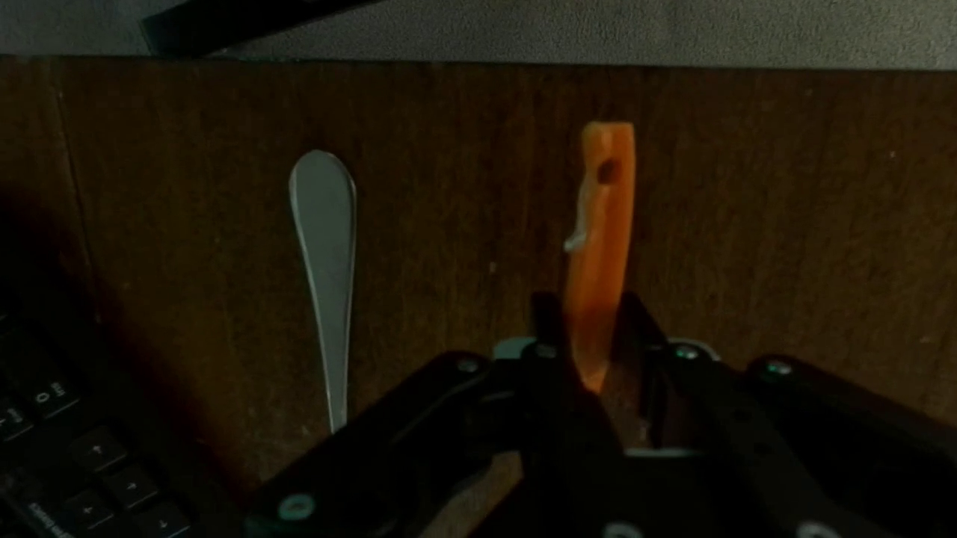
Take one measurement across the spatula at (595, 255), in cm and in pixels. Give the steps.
True span ≈ 1.8 cm
Edge pixels: (566, 251), (627, 260)
Apparent span = √((627 - 566)² + (260 - 251)²) = 62 px
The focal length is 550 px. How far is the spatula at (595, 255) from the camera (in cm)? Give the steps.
Distance = focal length × true span / apparent span = 550 × 1.8 / 62 = 16.0 cm
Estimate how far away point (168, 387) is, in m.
0.218
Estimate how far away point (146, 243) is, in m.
0.201
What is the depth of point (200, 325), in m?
0.210
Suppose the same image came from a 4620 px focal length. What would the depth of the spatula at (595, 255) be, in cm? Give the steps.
Distance = focal length × true span / apparent span = 4620 × 1.8 / 62 = 134.1 cm
